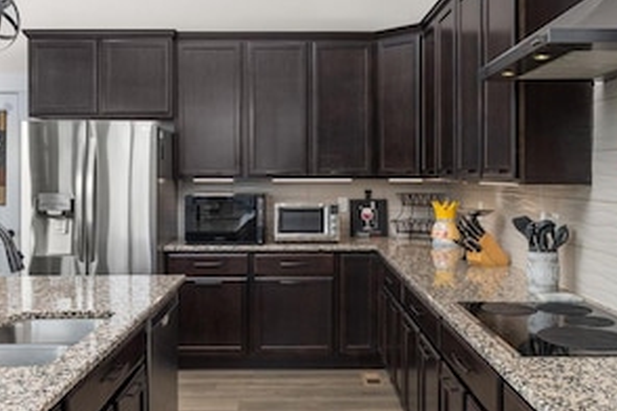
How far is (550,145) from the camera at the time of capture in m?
2.66

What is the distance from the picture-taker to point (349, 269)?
15.5 ft

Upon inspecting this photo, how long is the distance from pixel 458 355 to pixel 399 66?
9.33 feet

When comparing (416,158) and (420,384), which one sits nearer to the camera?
(420,384)

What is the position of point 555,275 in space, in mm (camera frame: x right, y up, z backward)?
(986, -280, -2713)

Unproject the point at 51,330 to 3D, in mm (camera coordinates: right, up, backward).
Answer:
(-884, -428, -2312)

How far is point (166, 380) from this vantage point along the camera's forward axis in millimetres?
2877

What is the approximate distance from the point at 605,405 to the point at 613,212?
1284 millimetres

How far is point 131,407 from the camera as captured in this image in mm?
2252

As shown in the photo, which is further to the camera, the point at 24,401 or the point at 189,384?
the point at 189,384

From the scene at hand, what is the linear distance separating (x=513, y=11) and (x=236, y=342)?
2986mm

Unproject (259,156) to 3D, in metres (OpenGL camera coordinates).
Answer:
(-0.36, 0.36, -4.89)

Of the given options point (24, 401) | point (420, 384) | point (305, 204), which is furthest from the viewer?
point (305, 204)

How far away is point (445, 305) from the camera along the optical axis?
2529 mm

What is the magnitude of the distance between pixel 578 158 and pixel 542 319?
2.45 feet

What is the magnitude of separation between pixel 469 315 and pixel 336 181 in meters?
2.80

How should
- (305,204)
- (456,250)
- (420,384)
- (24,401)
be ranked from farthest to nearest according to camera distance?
(305,204), (456,250), (420,384), (24,401)

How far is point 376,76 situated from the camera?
4858 mm

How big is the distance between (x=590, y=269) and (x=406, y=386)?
124 cm

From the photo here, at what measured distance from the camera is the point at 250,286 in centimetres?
470

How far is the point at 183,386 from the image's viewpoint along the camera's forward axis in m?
4.34

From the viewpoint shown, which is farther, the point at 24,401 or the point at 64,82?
the point at 64,82

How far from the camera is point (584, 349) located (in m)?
1.87
